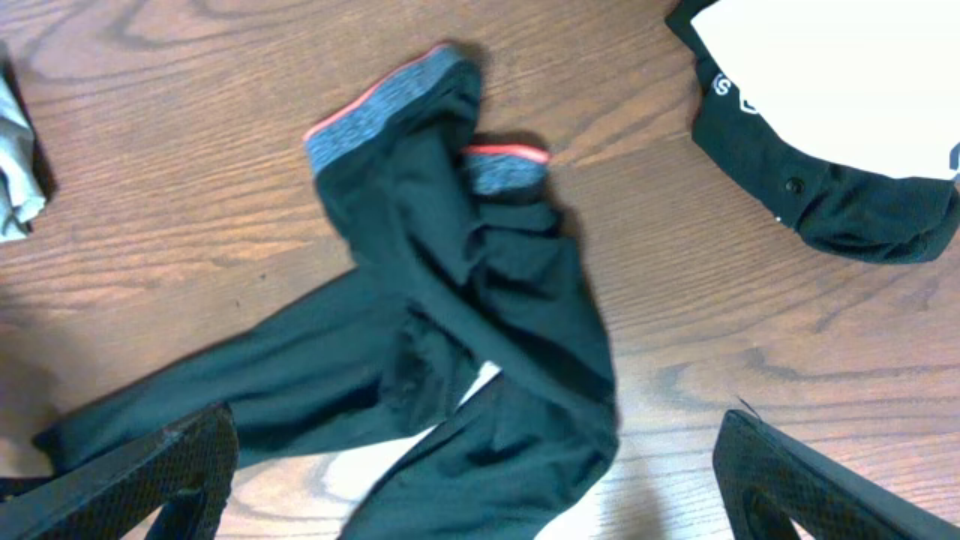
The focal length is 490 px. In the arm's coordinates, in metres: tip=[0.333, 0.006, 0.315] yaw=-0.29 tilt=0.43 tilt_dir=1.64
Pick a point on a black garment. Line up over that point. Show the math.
Black garment: pixel (872, 218)
Going straight down, the gripper lands at: (536, 298)
Offset right in the image ≈ 0.226 m
Offset up in the image ≈ 0.063 m
Image right, in the arm's axes = (cos(yaw), sin(yaw)) = (cos(-0.29), sin(-0.29)) = (0.958, -0.286)
Image up, in the arm's axes = (-sin(yaw), cos(yaw)) = (0.286, 0.958)
Move = offset right × image right + offset up × image up = 0.226 × (0.958, -0.286) + 0.063 × (0.286, 0.958) = (0.235, -0.004) m
New position = tip + move = (0.333, 0.006) + (0.235, -0.004) = (0.568, 0.002) m
Distance to move = √(0.235² + (-0.004)²) = 0.235 m
Lined up to begin with (within 0.02 m)? 0.235 ≥ 0.02, so no
